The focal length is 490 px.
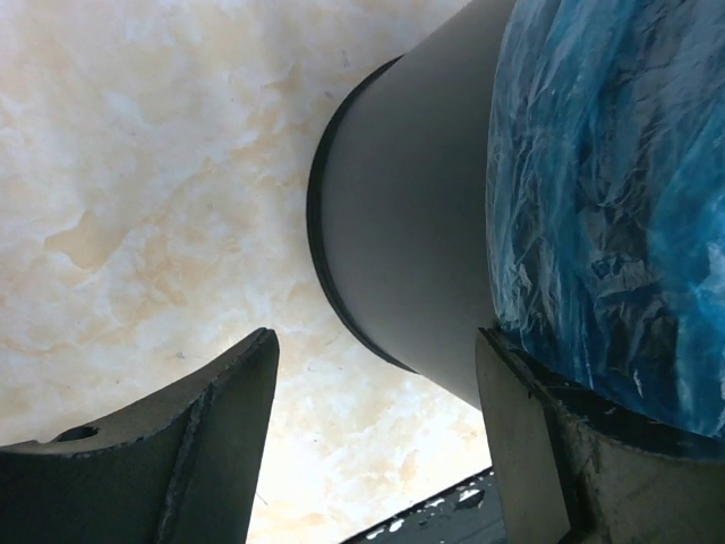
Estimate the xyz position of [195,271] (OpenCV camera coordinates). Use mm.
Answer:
(-100, 0, 296)

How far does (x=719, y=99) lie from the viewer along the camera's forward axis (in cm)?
8.3

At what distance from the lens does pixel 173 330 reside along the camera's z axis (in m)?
0.295

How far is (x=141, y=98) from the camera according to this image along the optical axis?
280mm

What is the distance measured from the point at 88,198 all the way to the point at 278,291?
11.9 cm

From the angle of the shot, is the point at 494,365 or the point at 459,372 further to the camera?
the point at 459,372

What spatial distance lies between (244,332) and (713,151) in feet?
0.881

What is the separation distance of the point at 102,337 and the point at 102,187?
8.5 cm

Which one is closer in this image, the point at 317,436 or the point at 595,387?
the point at 595,387

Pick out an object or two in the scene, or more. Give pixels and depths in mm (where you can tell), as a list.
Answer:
- bag (658, 204): 91 mm
- bin wall (410, 227)

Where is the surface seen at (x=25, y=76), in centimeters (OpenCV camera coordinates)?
(-17.8, -10.4, 26.2)

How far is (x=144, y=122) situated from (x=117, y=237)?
0.067m

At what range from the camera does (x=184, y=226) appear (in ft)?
0.959

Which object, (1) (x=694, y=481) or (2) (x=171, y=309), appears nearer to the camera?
(1) (x=694, y=481)

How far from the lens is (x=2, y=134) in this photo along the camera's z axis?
26.1cm

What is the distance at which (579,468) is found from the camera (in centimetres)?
7.1

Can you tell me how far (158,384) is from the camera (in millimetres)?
295

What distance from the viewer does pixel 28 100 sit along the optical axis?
0.863 ft
